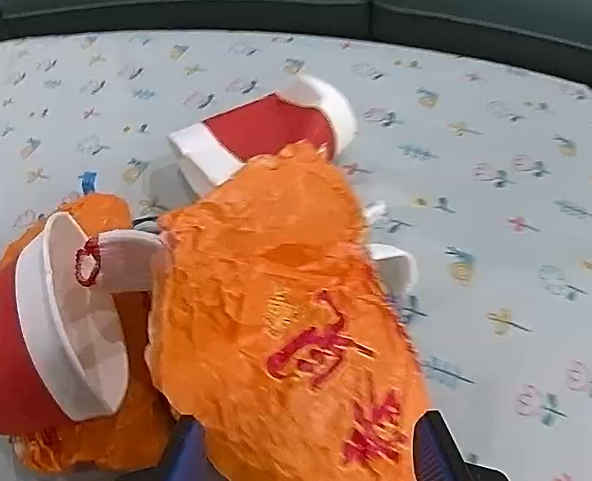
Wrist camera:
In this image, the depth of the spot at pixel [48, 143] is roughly 32.6cm.
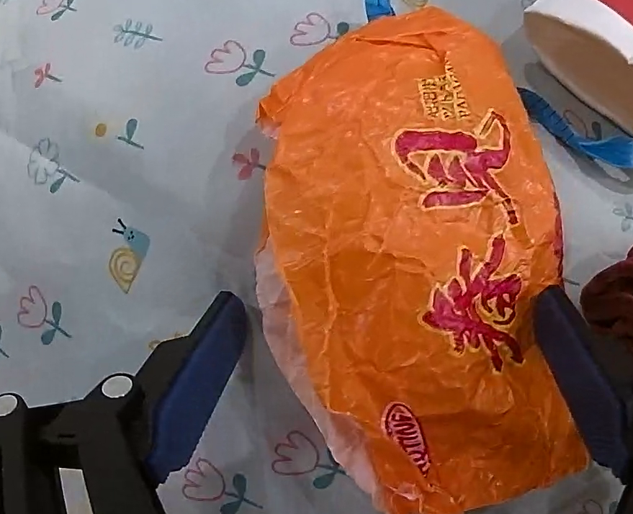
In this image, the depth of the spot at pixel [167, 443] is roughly 7.6cm.
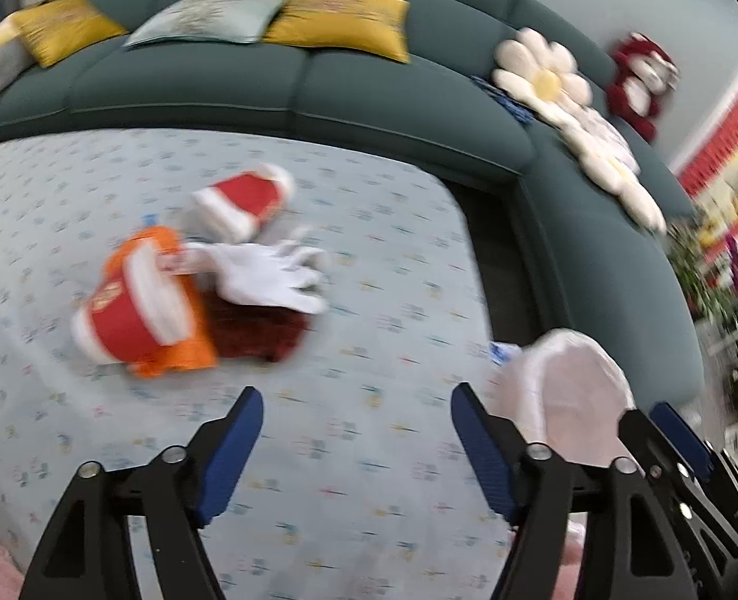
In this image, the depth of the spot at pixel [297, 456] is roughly 22.1cm.
